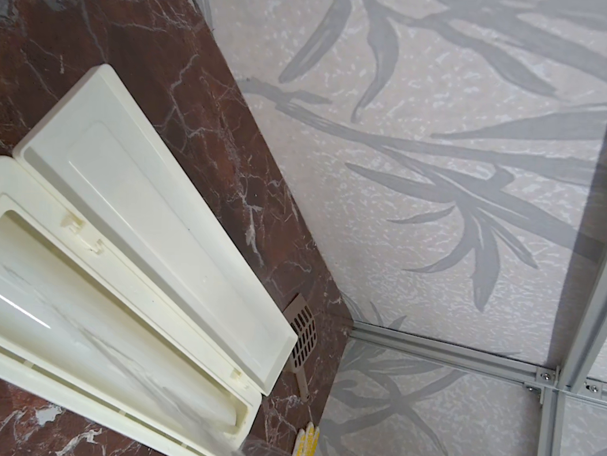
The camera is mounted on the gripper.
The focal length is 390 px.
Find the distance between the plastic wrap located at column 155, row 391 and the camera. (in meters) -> 0.30m
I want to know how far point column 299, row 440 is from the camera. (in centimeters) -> 67cm
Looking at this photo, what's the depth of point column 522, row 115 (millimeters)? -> 407mm
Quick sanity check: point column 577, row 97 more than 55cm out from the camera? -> nope
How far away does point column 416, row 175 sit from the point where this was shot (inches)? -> 20in
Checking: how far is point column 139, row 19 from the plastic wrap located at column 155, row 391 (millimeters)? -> 299mm
